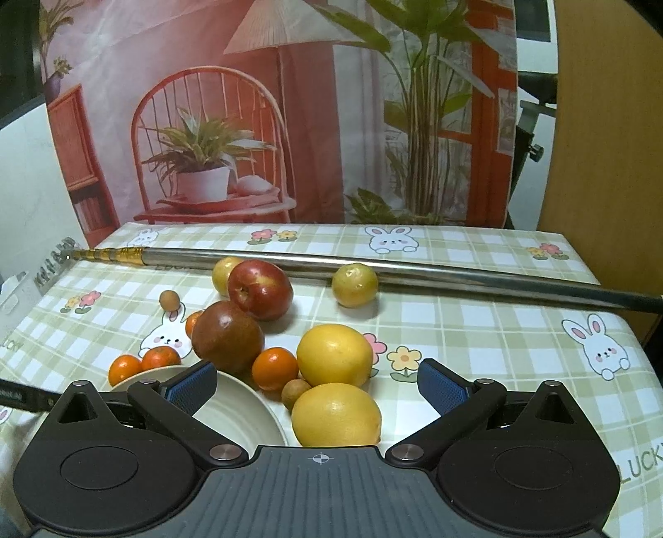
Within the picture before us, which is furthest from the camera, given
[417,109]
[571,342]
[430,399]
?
[417,109]

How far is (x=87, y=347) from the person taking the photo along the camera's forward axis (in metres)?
0.33

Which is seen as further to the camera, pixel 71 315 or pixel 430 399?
pixel 71 315

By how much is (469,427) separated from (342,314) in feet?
0.89

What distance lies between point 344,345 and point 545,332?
0.783ft

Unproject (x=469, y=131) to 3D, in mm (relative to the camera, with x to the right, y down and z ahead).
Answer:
(327, -346, 556)

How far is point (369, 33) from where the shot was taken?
1.491ft

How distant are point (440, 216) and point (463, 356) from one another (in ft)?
1.66

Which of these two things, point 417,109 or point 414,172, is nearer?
point 417,109

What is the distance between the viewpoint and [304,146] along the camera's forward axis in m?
0.63

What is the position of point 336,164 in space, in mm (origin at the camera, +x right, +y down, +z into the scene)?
(39, -280, 654)

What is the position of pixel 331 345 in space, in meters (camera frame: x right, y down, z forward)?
(0.010, 0.043, 0.239)

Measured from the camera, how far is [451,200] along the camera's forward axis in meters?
0.66

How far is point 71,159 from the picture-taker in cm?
67.0

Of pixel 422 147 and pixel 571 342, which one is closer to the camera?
pixel 571 342

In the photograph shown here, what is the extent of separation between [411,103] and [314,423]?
62.2cm

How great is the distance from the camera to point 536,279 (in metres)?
0.31

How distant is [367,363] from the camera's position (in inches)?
9.36

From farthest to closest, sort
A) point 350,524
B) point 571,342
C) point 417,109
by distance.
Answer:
point 417,109 > point 571,342 > point 350,524

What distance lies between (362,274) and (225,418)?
19.4 cm

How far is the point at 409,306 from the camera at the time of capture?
1.109 feet

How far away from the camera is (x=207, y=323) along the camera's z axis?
258 mm

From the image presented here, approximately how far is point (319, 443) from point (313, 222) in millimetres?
627
